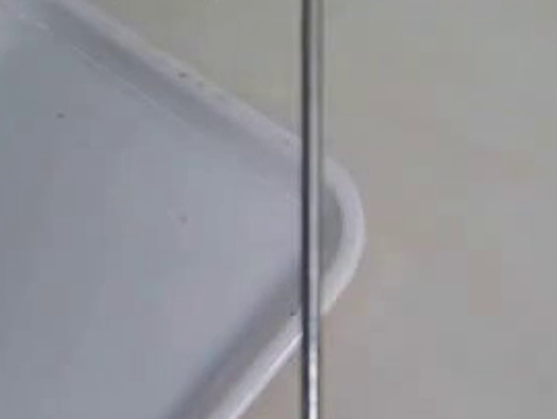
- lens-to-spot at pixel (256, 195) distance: 310 mm
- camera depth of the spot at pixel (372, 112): 312 mm
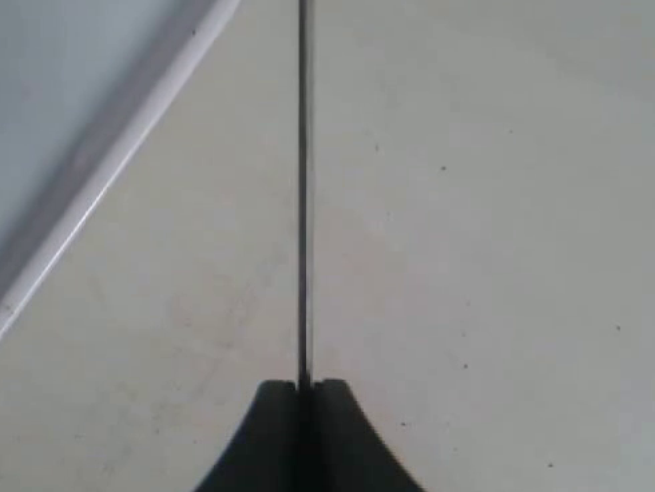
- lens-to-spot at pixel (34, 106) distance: 209 mm
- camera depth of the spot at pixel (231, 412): 213 mm
